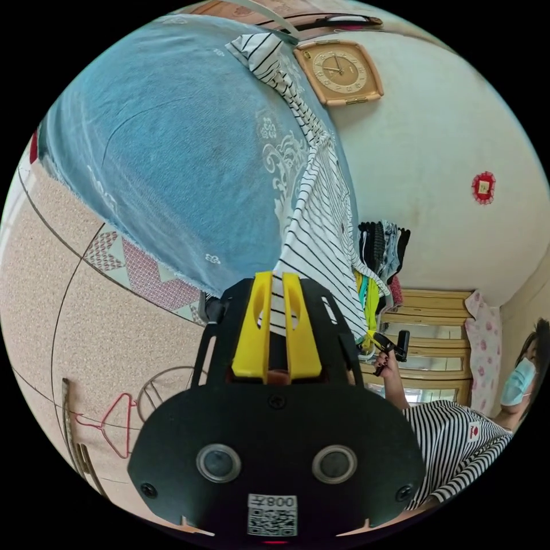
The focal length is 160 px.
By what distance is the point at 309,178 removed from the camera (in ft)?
1.184

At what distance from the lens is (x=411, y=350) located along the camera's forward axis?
166.6 centimetres

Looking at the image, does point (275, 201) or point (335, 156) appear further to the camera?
point (335, 156)

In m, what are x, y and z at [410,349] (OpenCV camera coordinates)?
(1.879, 0.995, 1.677)

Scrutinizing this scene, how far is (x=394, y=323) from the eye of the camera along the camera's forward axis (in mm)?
2015

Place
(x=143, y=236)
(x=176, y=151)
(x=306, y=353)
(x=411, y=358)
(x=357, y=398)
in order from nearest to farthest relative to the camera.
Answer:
(x=357, y=398)
(x=306, y=353)
(x=176, y=151)
(x=143, y=236)
(x=411, y=358)

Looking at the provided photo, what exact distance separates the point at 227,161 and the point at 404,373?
107.13 inches

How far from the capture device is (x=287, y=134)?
297 millimetres

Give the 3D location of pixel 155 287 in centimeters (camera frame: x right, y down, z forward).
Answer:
(-56.3, 3.9, 61.5)

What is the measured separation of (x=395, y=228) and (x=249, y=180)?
153.8 cm

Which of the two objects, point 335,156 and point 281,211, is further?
point 335,156

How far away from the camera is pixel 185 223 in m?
0.176

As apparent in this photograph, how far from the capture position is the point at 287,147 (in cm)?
30.1

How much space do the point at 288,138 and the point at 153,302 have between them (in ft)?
2.670

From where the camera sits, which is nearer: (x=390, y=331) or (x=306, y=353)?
(x=306, y=353)

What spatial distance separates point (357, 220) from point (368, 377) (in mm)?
2048

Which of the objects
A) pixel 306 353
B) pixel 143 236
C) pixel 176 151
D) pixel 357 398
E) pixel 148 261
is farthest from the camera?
pixel 148 261

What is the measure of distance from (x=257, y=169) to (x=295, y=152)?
0.686ft

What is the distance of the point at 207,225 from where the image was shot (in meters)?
0.187

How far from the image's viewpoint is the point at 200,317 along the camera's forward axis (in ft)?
2.712

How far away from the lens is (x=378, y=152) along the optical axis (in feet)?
2.734

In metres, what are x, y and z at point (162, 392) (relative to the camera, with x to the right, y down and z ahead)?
(-0.619, 0.604, 0.597)

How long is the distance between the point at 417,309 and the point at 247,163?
2794 mm
